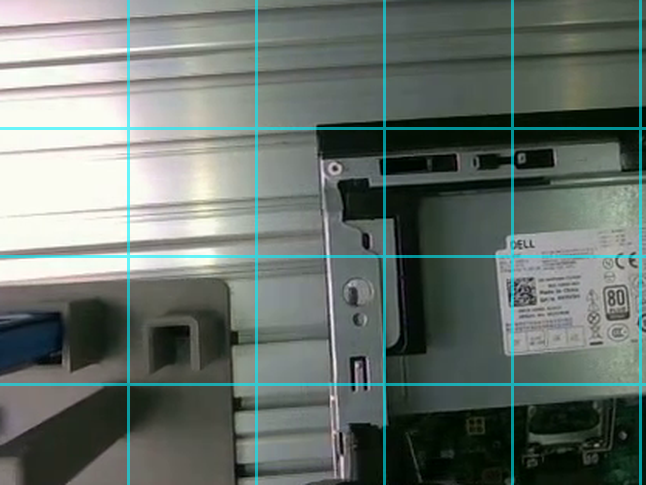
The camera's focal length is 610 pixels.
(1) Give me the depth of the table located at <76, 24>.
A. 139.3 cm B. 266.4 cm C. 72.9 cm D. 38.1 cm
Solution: D. 38.1 cm
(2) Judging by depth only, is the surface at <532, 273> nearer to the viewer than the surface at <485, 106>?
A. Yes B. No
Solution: A. Yes
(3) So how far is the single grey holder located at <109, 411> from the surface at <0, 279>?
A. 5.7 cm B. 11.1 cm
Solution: B. 11.1 cm
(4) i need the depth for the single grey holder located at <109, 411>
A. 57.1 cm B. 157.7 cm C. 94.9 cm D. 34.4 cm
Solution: D. 34.4 cm
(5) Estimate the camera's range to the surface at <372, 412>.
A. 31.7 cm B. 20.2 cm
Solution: B. 20.2 cm
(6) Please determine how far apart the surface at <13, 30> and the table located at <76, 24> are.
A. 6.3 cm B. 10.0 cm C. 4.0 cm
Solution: C. 4.0 cm
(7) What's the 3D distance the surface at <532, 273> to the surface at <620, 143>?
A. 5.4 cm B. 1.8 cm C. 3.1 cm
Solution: A. 5.4 cm
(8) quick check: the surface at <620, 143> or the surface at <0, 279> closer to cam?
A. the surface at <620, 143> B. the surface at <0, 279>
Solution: A. the surface at <620, 143>
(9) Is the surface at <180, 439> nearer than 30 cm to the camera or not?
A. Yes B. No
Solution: B. No
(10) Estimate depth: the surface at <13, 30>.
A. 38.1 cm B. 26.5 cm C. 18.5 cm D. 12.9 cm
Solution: A. 38.1 cm
